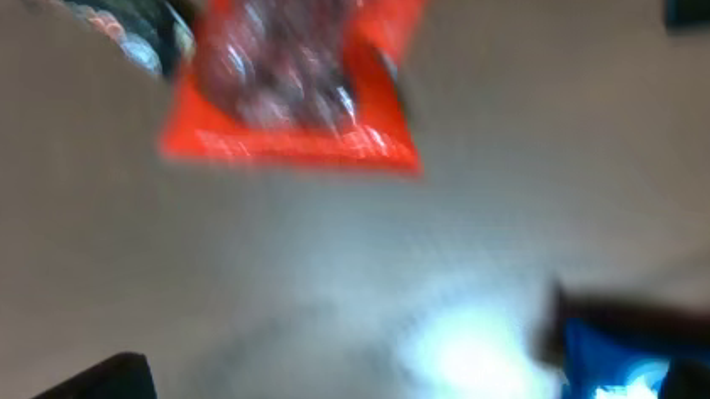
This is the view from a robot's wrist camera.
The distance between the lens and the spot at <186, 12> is 250mm.
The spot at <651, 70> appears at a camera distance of 242mm.
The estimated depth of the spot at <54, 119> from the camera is 264mm.
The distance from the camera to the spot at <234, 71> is 246mm.
